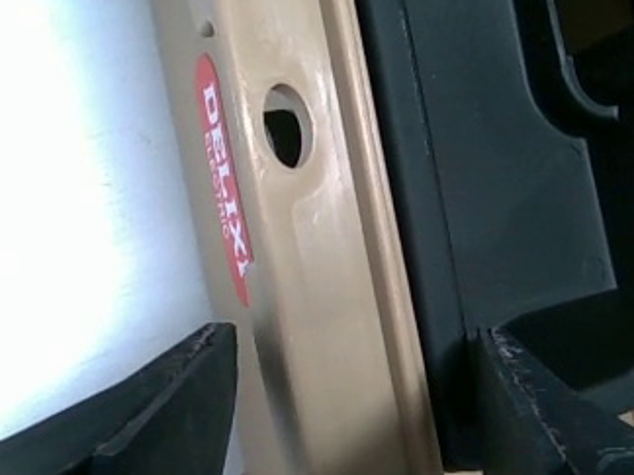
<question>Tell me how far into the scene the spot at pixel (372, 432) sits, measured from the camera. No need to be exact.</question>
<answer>5in</answer>
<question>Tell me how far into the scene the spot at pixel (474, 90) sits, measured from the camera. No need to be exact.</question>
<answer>8in</answer>
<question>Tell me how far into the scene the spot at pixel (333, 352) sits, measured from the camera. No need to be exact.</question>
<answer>5in</answer>
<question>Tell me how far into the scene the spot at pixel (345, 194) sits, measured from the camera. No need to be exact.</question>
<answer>5in</answer>
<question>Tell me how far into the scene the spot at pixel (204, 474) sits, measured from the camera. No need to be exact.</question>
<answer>5in</answer>
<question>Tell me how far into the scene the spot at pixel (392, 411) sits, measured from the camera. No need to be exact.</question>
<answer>5in</answer>
